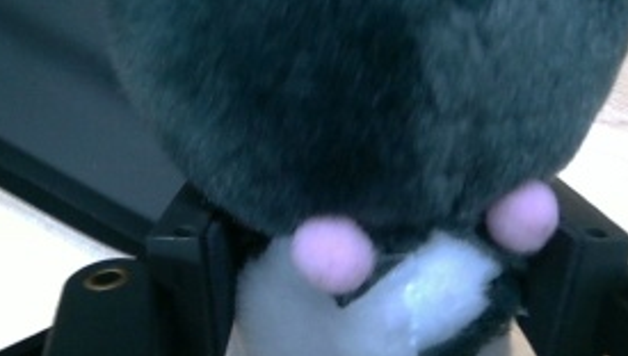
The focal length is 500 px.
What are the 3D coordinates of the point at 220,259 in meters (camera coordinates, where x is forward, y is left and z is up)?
(0.079, 0.015, -0.013)

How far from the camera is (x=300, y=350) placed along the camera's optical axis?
81 mm

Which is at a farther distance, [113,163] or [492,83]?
[113,163]

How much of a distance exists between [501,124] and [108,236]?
16.5cm

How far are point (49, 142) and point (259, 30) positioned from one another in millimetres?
168

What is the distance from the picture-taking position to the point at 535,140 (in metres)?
0.07

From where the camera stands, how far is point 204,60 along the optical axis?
0.216 feet

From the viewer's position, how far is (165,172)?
19.7 cm

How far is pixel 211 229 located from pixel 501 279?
48 mm

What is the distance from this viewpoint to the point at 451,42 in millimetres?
62

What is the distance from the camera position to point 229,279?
0.08 meters

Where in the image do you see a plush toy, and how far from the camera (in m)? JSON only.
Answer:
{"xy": [380, 94], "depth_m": 0.065}

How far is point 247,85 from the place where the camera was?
0.216 ft

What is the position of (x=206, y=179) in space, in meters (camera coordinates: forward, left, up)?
(0.074, 0.016, 0.000)

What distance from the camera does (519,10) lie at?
0.200ft

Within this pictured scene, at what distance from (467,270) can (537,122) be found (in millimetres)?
26
